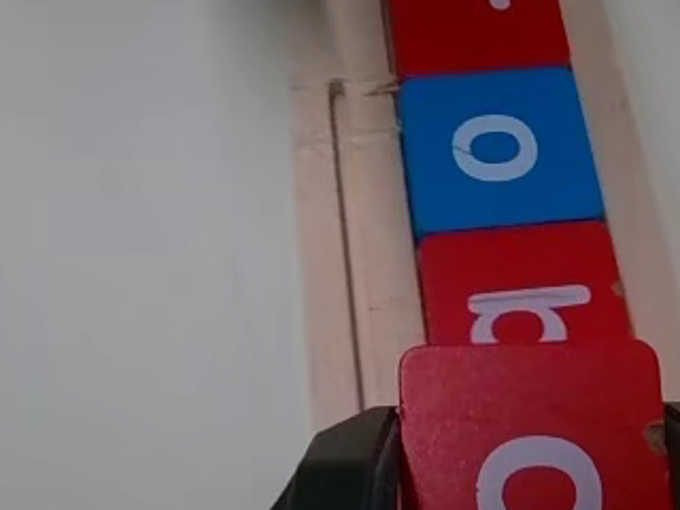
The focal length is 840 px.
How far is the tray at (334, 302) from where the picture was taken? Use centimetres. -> 13.3 centimetres
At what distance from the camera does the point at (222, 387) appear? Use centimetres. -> 13.1 centimetres
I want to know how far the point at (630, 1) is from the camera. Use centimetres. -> 16.3 centimetres
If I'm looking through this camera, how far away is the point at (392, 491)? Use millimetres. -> 85 millimetres
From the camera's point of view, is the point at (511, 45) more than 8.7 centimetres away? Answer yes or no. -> Yes
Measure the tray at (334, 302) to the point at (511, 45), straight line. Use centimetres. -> 5.0 centimetres
